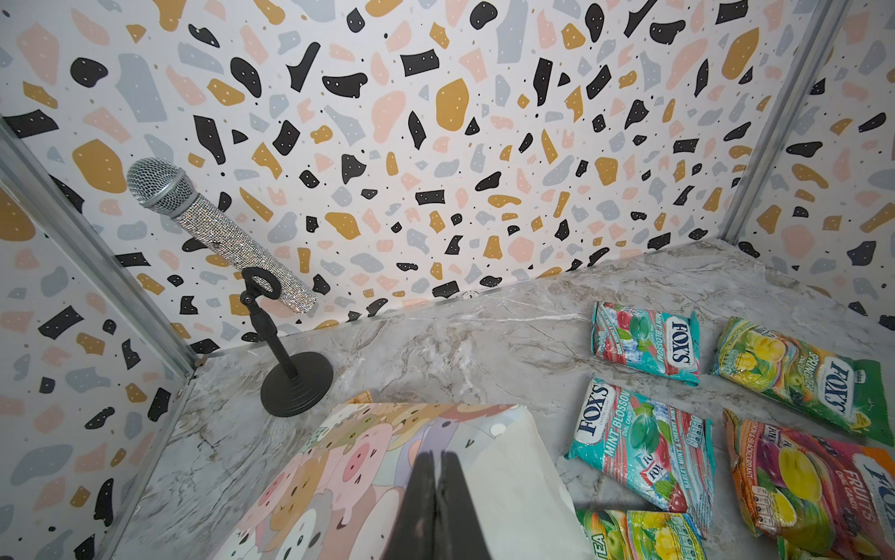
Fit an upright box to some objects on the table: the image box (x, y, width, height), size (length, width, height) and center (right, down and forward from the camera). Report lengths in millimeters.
teal candy bag: [565, 378, 150, 160]; [142, 118, 36]; [233, 184, 370] mm
teal candy bag: [592, 301, 108, 85]; [146, 113, 38]; [304, 90, 488] mm
black microphone stand: [240, 267, 93, 150]; [103, 89, 203]; [-253, 88, 449] mm

